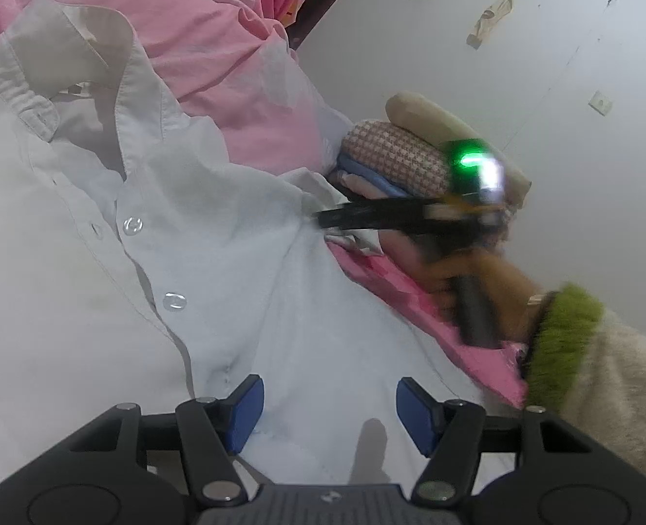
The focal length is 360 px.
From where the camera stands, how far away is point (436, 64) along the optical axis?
132.8 centimetres

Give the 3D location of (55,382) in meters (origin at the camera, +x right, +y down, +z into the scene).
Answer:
(-0.092, 0.038, 0.094)

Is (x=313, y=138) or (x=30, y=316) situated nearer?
(x=30, y=316)

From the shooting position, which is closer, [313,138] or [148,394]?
[148,394]

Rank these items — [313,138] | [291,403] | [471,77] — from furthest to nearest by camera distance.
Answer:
[471,77]
[313,138]
[291,403]

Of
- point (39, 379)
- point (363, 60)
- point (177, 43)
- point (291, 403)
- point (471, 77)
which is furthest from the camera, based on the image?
point (363, 60)

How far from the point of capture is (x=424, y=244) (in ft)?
1.067

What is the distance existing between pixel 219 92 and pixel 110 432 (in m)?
0.366

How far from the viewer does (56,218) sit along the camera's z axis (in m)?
0.160

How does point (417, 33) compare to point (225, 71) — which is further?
point (417, 33)

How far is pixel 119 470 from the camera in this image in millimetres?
56

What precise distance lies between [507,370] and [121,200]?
47.2 cm

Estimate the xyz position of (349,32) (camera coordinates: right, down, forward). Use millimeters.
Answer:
(119, -1121, 1496)

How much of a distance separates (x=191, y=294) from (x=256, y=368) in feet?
0.167

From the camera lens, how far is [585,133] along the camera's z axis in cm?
107.5

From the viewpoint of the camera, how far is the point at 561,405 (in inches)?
9.61

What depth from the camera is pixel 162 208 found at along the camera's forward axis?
21.1 centimetres

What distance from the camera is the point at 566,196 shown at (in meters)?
1.123

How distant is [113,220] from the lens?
0.191 meters

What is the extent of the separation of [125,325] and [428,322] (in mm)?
317

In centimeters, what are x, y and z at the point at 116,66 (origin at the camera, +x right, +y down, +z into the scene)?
(-16.8, -16.7, 23.1)

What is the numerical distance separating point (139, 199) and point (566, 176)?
1.414 m

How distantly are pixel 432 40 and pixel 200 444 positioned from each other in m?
1.696
